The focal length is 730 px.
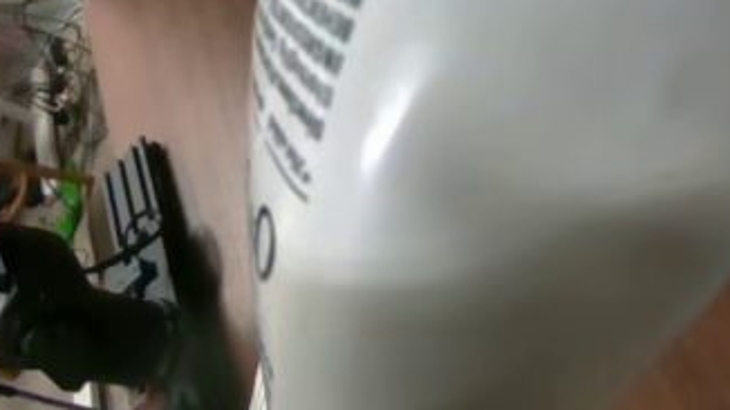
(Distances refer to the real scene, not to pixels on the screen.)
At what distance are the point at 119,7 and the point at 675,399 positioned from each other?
2.157ft

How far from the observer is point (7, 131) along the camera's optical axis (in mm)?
2349

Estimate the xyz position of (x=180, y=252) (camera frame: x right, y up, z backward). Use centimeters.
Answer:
(-14.8, -3.7, -58.1)

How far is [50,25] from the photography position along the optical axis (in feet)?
7.999

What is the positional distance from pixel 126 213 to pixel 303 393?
57.3 centimetres

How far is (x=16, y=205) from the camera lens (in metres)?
1.972

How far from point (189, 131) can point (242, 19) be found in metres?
0.109

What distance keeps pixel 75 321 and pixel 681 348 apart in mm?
346

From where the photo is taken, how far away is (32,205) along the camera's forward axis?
2039mm

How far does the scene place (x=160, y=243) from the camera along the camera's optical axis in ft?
1.875

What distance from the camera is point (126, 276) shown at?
1.908 feet

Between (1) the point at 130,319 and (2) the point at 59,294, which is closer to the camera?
(2) the point at 59,294

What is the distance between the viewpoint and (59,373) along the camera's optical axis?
0.462 m

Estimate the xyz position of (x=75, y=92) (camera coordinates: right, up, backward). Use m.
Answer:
(-0.956, 0.369, -2.360)

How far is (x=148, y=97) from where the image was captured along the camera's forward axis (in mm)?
680

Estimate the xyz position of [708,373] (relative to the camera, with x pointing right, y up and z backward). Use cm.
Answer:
(16.0, -7.8, -34.3)

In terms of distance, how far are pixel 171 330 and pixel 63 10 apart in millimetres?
2237

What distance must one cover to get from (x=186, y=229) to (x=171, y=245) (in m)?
0.022

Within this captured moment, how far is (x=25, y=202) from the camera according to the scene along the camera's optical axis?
2.023 m
